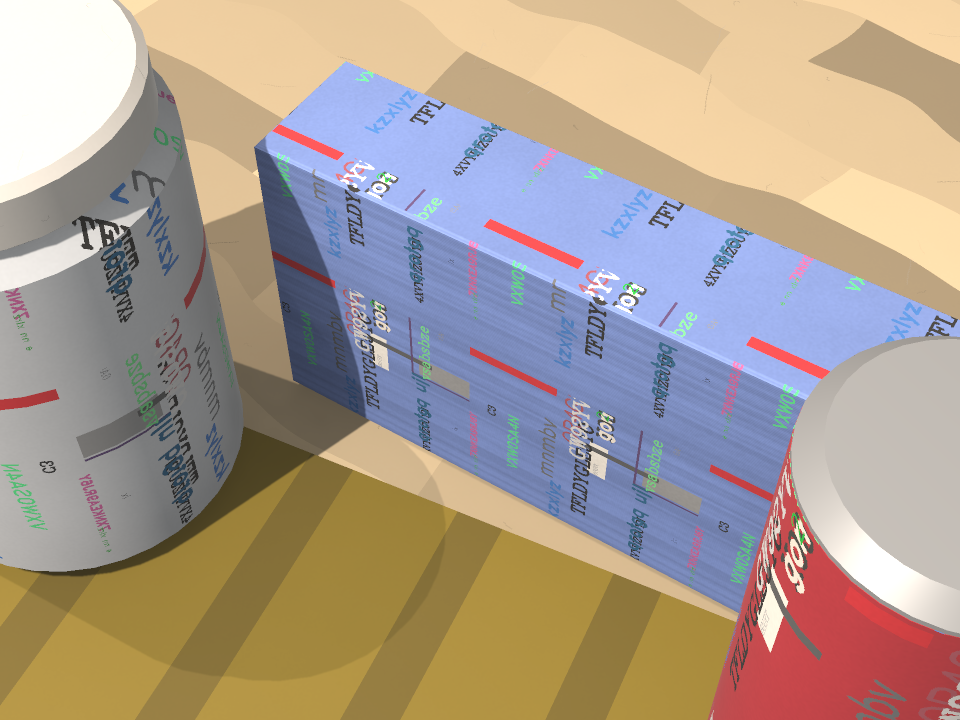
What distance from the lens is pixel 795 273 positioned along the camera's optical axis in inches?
11.32

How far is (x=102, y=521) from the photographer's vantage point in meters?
0.323

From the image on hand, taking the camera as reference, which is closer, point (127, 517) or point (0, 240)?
point (0, 240)

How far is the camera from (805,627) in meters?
0.211

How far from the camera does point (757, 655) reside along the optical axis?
23.3cm

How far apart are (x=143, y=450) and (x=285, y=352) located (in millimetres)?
80

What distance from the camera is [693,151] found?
43.7cm

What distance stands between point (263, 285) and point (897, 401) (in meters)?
0.233

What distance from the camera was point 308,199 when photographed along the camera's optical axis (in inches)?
12.40

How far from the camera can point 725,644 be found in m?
0.330

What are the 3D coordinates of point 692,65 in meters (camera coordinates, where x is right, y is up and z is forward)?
(0.070, 0.097, 0.463)

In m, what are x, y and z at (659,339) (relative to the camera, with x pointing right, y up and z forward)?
(0.036, 0.004, 0.280)

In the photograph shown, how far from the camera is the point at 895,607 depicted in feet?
0.622

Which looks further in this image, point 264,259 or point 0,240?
point 264,259

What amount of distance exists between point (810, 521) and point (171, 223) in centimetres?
14.8

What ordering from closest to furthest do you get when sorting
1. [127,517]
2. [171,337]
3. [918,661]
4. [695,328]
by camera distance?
[918,661] → [695,328] → [171,337] → [127,517]

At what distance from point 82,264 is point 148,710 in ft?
0.366

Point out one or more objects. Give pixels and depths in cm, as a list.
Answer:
- box [555,322]: 29.5 cm
